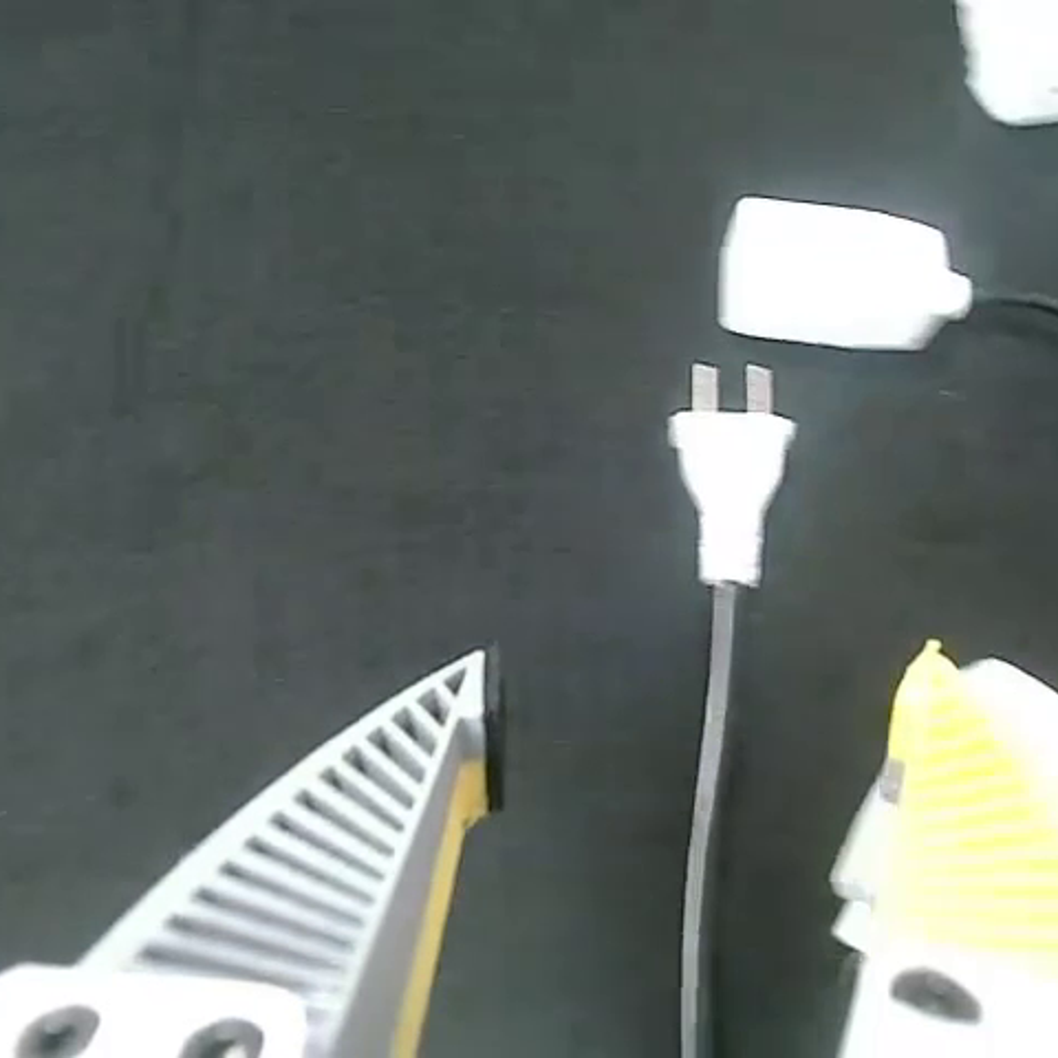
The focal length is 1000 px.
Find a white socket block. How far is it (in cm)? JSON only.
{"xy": [836, 270], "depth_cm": 24.0}
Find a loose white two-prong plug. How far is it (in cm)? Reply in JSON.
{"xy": [730, 468], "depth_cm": 22.3}
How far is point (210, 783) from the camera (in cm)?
19.5
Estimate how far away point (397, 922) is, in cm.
9.0
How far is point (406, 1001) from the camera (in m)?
0.091
